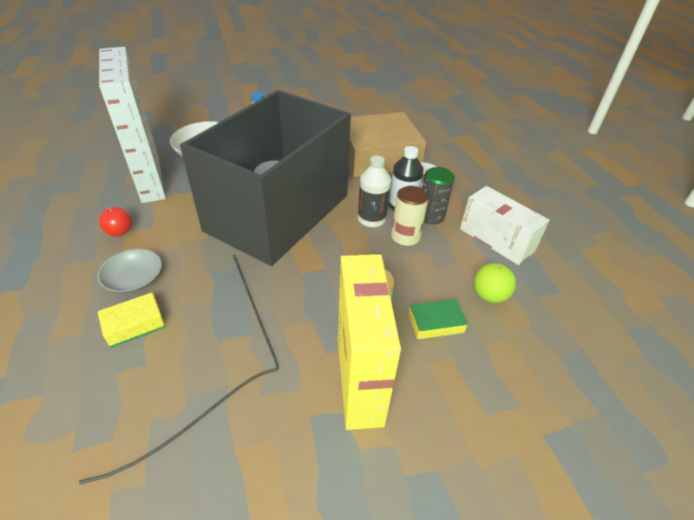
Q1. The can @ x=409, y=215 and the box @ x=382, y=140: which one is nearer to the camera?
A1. the can

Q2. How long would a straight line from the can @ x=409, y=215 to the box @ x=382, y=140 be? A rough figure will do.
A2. around 12 in

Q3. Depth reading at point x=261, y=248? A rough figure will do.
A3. around 36 in

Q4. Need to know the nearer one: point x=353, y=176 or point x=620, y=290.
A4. point x=620, y=290

